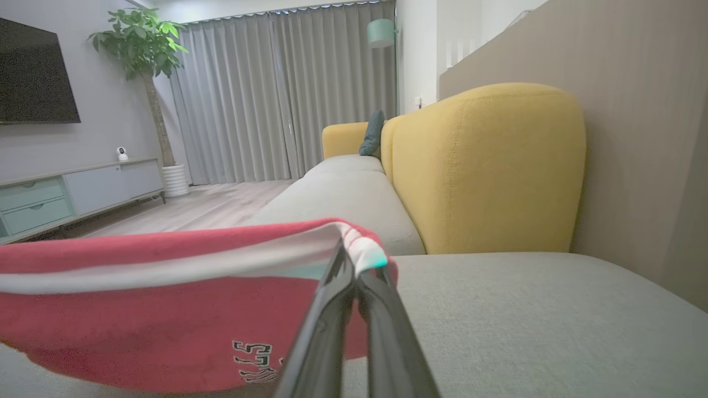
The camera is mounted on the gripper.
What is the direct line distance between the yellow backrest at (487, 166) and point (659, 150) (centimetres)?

approximately 26.6 cm

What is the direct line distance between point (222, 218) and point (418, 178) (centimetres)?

approximately 191.1 cm

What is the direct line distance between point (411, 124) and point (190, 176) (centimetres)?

approximately 397.2 cm

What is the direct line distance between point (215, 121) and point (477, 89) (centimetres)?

approximately 399.2 cm

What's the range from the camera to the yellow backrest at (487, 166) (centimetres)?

approximately 55.3 cm

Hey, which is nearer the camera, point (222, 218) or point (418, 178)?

point (418, 178)

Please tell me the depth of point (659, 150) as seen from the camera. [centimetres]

approximately 42.1 cm

